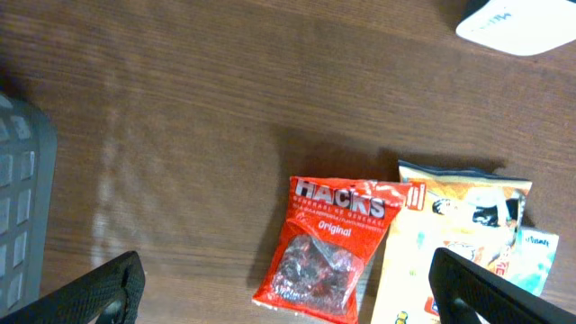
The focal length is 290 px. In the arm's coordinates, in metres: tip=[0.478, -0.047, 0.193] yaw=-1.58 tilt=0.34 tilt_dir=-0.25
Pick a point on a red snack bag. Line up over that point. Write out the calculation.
Red snack bag: pixel (343, 211)
Going straight down, the gripper lands at: (271, 171)
Gap right in the picture ≈ 0.066 m
Gap up in the picture ≈ -0.033 m
Picture right, in the arm's axes = (cos(yaw), sin(yaw)) = (cos(-1.58), sin(-1.58)) = (-0.009, -1.000)
Picture up, in the arm's axes = (-sin(yaw), cos(yaw)) = (1.000, -0.009)
Move = gap right × picture right + gap up × picture up = 0.066 × (-0.009, -1.000) + (-0.033) × (1.000, -0.009) = (-0.034, -0.066) m
Target = tip + move = (0.478, -0.047) + (-0.034, -0.066) = (0.444, -0.113) m
Distance to move = √((-0.034)² + (-0.066)²) = 0.074 m
Lined up before the move (within 0.02 m)? 0.074 ≥ 0.02, so no
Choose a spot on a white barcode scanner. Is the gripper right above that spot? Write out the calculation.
White barcode scanner: pixel (523, 27)
Going straight down, the gripper lands at: (271, 171)
Gap right in the picture ≈ 0.213 m
Gap up in the picture ≈ 0.132 m
Picture right, in the arm's axes = (cos(yaw), sin(yaw)) = (cos(-1.58), sin(-1.58)) = (-0.009, -1.000)
Picture up, in the arm's axes = (-sin(yaw), cos(yaw)) = (1.000, -0.009)
Move = gap right × picture right + gap up × picture up = 0.213 × (-0.009, -1.000) + 0.132 × (1.000, -0.009) = (0.130, -0.214) m
Target = tip + move = (0.478, -0.047) + (0.130, -0.214) = (0.608, -0.261) m
Distance to move = √(0.130² + (-0.214)²) = 0.250 m
Lined up (within 0.02 m)? 0.250 ≥ 0.02, so no
